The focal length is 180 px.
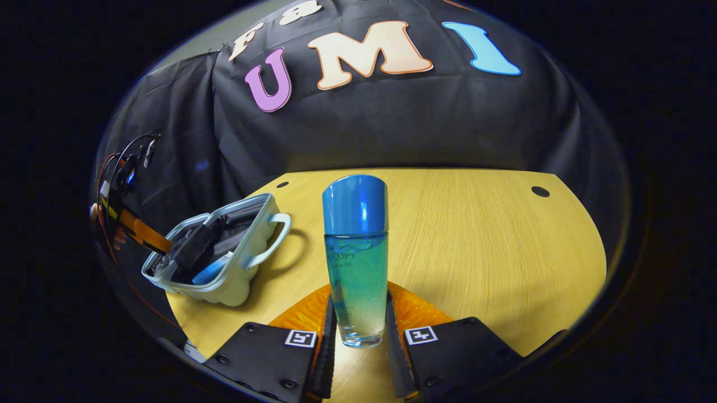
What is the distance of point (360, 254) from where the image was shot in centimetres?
9.4

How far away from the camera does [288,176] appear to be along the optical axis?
2.451 feet

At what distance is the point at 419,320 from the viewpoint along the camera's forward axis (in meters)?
0.08

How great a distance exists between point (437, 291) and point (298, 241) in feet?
0.87

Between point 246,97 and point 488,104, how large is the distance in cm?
94.0

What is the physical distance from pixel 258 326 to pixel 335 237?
0.233ft

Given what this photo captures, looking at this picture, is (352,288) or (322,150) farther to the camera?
(322,150)

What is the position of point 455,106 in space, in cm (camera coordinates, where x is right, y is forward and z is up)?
(26.5, 37.1, 32.0)

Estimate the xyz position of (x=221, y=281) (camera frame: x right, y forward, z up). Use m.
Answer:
(-0.179, 0.165, -0.107)

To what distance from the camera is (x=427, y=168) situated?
0.52 m

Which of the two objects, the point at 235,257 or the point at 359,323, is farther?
the point at 235,257

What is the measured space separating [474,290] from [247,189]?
3.792 feet

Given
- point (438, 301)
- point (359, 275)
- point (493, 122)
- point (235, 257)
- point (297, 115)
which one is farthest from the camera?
point (297, 115)

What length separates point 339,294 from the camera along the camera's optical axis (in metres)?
0.10

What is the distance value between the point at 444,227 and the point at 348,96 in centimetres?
49.2

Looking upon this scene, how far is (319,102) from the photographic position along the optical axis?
0.49m

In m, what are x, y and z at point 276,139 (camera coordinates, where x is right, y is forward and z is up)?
(-0.349, 0.655, 0.330)

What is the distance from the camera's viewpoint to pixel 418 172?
50.7 cm

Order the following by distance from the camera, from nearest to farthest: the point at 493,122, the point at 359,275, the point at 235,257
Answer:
the point at 359,275 → the point at 235,257 → the point at 493,122

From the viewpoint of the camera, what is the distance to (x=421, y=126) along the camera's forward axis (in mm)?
448

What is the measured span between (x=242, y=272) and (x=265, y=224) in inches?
5.34

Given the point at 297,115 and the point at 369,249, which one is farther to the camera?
the point at 297,115

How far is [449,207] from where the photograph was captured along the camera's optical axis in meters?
0.33
